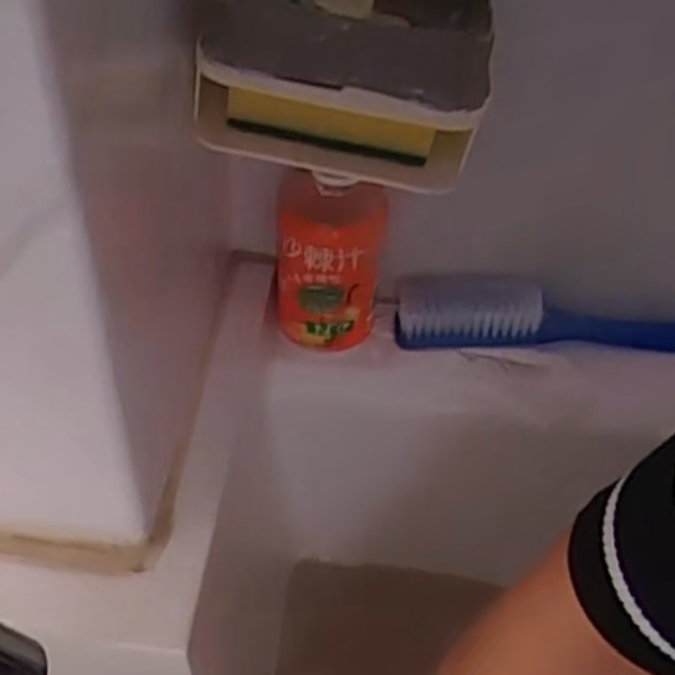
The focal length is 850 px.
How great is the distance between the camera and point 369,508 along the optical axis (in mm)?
624

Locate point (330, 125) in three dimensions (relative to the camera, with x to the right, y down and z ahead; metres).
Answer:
(-0.004, -0.100, 0.412)

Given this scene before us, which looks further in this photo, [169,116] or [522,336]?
[522,336]

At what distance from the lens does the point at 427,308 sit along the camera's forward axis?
21.94 inches

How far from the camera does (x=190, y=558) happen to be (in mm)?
413

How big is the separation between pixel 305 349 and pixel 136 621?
0.728ft

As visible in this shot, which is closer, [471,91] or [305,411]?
[471,91]

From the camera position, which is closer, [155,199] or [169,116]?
[169,116]

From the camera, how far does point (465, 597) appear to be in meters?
0.64

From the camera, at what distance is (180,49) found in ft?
1.25

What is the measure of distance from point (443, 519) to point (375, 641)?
0.342ft

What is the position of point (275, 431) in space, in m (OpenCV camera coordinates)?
(-0.043, 0.066, 0.587)

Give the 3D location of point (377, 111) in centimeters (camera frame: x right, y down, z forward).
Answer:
(1.7, -9.9, 38.7)

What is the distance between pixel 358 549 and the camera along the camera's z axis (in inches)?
25.35

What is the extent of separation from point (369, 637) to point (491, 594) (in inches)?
4.03

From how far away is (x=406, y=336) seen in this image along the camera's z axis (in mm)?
557

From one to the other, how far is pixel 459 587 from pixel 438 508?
0.261 ft

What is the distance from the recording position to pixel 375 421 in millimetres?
572

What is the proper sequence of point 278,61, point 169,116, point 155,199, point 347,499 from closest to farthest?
1. point 278,61
2. point 169,116
3. point 155,199
4. point 347,499

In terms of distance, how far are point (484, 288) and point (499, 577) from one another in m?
0.23

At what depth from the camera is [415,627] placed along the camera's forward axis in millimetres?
629

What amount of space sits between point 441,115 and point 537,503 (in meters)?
0.32

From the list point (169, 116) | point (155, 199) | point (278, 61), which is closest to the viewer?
point (278, 61)
